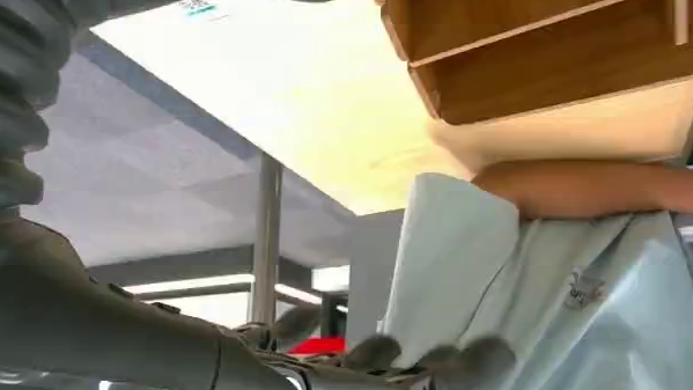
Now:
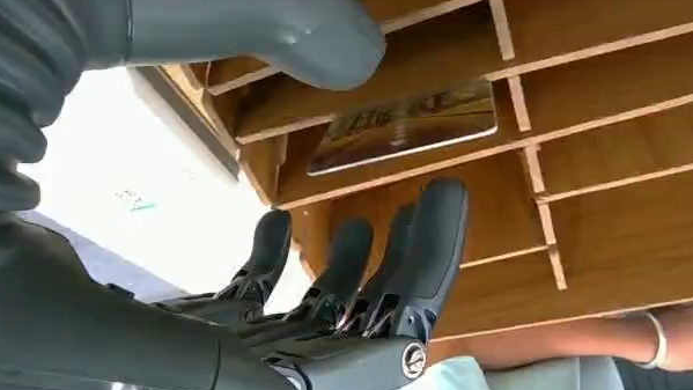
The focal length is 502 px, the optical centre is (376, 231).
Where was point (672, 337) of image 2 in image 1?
out of view
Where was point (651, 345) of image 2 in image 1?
out of view
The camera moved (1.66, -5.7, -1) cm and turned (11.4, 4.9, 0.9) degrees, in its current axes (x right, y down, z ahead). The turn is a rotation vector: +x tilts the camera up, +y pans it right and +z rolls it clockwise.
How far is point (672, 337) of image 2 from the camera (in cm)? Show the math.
In image 1: out of view, so can't triangulate
Depth by eye ~ 53.3 cm
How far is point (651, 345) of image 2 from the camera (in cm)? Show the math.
In image 1: out of view, so can't triangulate
Depth by eye ~ 53.0 cm
